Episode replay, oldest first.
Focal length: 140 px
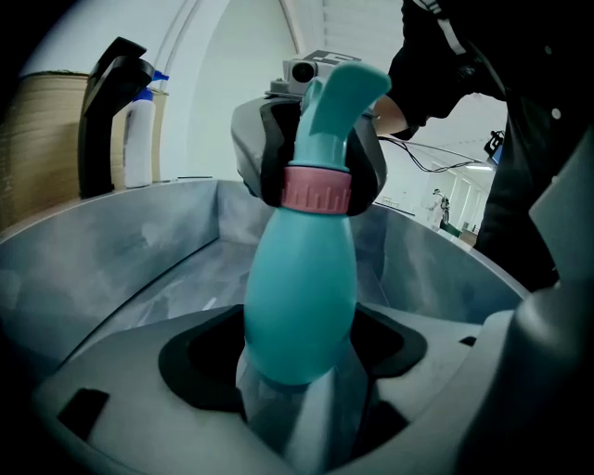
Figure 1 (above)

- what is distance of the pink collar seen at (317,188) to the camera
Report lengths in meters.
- 0.052 m.
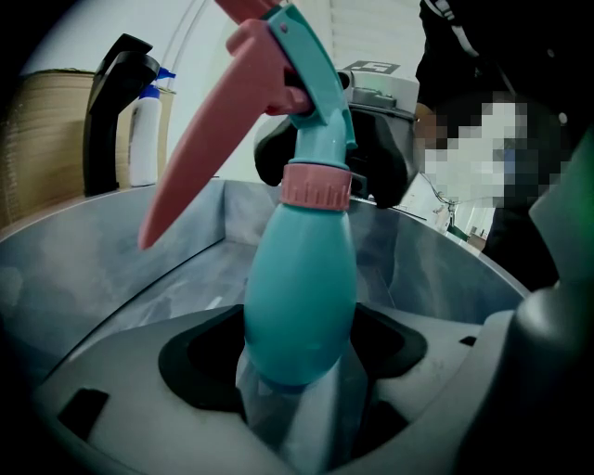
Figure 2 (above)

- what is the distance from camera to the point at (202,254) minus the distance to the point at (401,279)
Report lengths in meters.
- 0.051 m.
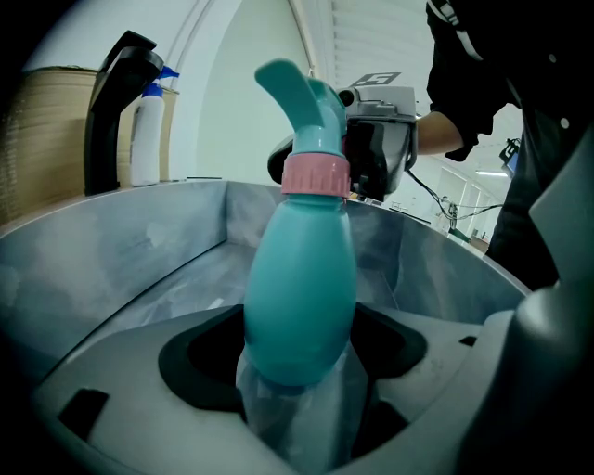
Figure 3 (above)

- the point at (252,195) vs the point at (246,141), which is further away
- The point at (246,141).
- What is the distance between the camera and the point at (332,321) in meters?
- 0.062 m.
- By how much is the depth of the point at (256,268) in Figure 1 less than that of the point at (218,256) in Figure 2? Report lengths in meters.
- 0.170 m.
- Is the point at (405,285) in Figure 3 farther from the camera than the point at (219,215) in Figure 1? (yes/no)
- No.
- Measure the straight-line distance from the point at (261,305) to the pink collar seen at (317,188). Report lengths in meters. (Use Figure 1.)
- 0.058 m.
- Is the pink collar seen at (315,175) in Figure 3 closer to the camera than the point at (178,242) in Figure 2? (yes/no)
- Yes.
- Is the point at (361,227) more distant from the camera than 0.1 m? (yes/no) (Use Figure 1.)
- Yes.
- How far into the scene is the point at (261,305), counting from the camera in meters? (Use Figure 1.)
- 0.062 m.
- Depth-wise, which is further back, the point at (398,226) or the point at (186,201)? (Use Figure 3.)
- The point at (398,226).
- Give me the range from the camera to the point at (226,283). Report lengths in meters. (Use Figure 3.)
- 0.183 m.
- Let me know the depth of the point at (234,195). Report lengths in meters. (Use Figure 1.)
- 0.263 m.
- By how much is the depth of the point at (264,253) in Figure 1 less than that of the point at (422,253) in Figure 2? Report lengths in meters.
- 0.081 m.
